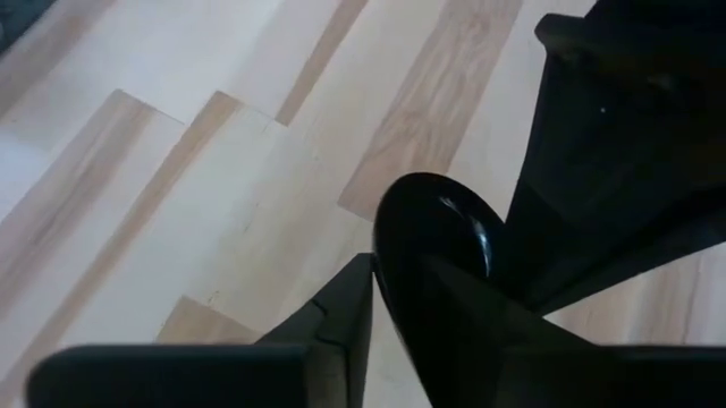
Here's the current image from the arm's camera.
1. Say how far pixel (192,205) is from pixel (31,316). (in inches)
3.2 in
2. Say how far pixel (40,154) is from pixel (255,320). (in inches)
5.2 in
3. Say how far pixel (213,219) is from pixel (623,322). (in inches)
8.9 in
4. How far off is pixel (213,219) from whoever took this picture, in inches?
7.2 in or so.
